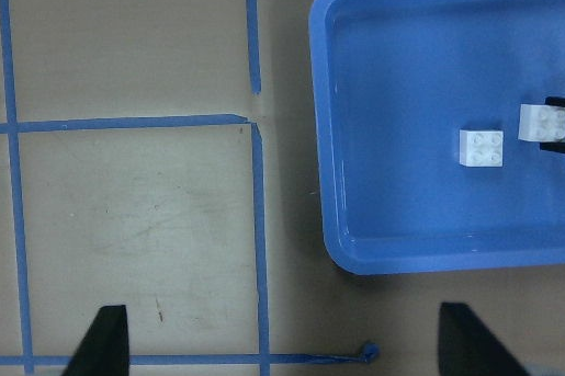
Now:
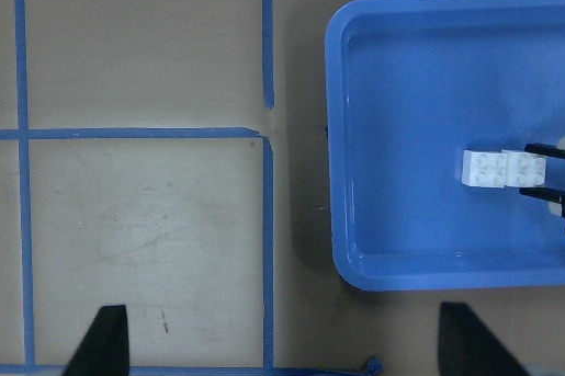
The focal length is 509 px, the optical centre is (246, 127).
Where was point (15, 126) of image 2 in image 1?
[4, 120]
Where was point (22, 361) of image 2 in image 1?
[20, 352]
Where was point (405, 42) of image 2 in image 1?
[392, 21]
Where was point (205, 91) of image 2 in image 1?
[191, 78]
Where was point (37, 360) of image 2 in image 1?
[35, 351]
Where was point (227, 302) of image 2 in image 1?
[221, 289]
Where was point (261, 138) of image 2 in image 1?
[249, 124]
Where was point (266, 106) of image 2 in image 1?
[253, 92]
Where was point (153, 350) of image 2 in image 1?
[149, 339]
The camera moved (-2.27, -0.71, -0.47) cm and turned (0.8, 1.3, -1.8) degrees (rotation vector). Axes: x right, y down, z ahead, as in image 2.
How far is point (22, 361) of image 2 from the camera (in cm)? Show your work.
Match in image 1: (20, 352)
Lens distortion: small
Corrected for the turn = (20, 352) rotated by (-0.8, -1.3, 1.8) degrees = (-3, 355)
Parallax in x = -3 - 22 = -25 px
Pixels from centre = -3 - 246 = -249 px
Depth = (focal length × move right - pixels from centre × move ahead) / parallax = (509 × (-2.27) - (-249) × (-0.47)) / (-25) = (-1155.43 - 117.03) / (-25) = -1272.46 / (-25) = 50.9 cm
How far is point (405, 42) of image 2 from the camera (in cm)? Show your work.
Match in image 1: (392, 21)
Lens distortion: small
Corrected for the turn = (392, 21) rotated by (-0.8, -1.3, 1.8) degrees = (382, 33)
Parallax in x = 382 - 405 = -23 px
Pixels from centre = 382 - 246 = 136 px
Depth = (focal length × move right - pixels from centre × move ahead) / parallax = (509 × (-2.27) - 136 × (-0.47)) / (-23) = (-1155.43 - (-63.92)) / (-23) = -1091.51 / (-23) = 47.5 cm
